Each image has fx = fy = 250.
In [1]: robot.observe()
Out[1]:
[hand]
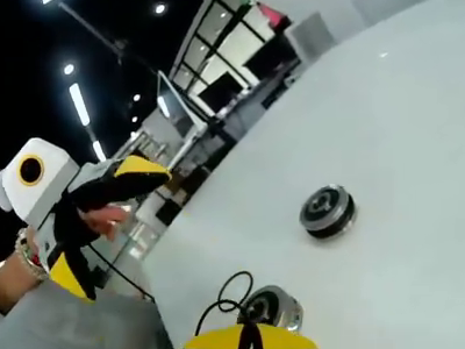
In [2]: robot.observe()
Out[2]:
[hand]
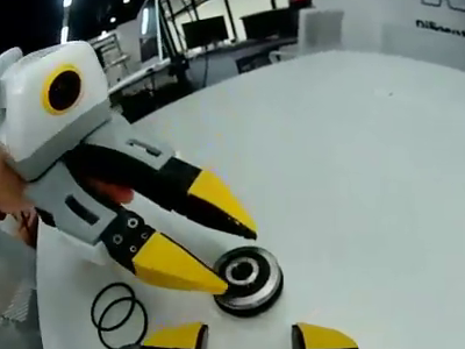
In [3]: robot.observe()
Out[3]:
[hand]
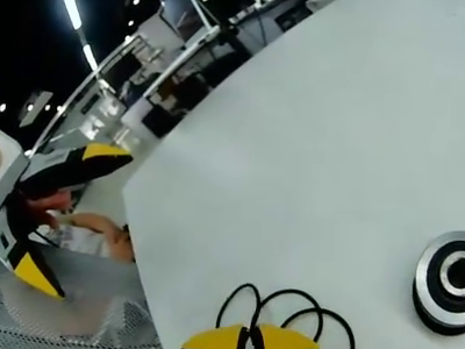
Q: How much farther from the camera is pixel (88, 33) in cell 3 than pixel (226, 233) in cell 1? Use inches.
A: 119.3 inches
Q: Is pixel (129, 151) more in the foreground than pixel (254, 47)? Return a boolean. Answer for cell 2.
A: True
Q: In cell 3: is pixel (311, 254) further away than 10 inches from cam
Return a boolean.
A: False
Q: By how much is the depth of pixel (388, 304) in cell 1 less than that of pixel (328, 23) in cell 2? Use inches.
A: 49.3 inches
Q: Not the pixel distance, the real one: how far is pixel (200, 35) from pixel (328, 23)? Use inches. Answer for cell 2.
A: 60.6 inches
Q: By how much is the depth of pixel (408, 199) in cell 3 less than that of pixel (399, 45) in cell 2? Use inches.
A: 25.8 inches
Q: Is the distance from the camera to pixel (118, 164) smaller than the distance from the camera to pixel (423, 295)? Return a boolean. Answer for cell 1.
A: False
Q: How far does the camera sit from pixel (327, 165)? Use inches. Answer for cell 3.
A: 6.8 inches
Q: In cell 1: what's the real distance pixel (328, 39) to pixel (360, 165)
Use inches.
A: 69.8 inches
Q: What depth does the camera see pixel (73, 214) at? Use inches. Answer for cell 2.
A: 4.3 inches
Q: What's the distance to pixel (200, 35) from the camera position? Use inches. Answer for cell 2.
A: 94.7 inches
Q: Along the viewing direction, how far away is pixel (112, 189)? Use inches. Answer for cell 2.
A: 6.4 inches
